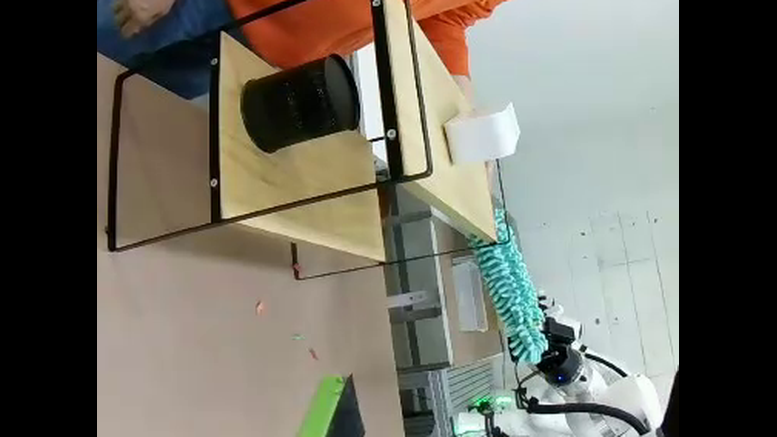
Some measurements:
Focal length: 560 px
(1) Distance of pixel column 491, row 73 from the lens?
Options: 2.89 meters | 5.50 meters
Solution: 2.89 meters
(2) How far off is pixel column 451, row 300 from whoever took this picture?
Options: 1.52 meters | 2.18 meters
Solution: 2.18 meters
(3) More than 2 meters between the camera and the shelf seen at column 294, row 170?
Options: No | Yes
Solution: No
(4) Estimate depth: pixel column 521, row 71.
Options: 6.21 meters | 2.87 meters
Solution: 2.87 meters
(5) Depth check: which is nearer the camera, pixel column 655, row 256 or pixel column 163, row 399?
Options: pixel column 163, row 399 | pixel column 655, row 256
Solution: pixel column 163, row 399
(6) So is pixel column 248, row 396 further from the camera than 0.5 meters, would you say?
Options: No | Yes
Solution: Yes
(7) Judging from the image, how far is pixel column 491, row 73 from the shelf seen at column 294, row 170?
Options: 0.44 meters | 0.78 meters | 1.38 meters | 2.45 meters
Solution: 2.45 meters
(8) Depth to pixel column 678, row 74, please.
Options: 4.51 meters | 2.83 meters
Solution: 2.83 meters
